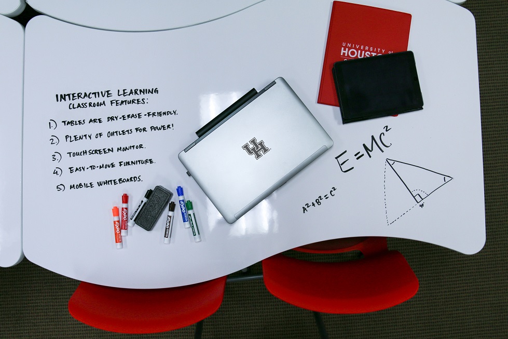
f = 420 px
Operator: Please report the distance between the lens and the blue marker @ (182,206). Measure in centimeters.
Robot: 119.2 cm
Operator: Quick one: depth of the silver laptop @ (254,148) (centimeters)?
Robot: 112.2 cm
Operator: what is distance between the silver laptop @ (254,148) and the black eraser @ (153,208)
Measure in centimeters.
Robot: 34.1 cm
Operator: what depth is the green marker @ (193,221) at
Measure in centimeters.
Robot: 119.4 cm
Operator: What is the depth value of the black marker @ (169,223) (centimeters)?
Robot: 119.2 cm
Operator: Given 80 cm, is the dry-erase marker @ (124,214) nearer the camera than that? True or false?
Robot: false
